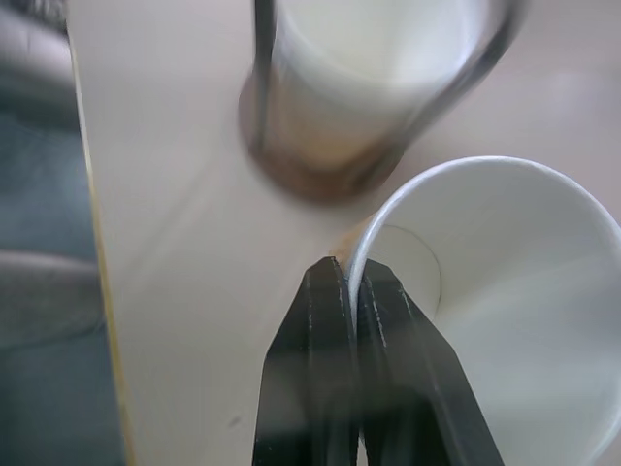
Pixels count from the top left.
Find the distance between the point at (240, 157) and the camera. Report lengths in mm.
roughly 227 millimeters
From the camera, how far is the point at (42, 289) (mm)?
roughly 350 millimeters
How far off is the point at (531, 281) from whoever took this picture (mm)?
roughly 112 millimeters
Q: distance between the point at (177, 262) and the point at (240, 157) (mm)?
roughly 70 millimeters
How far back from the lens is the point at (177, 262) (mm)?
roughly 215 millimeters
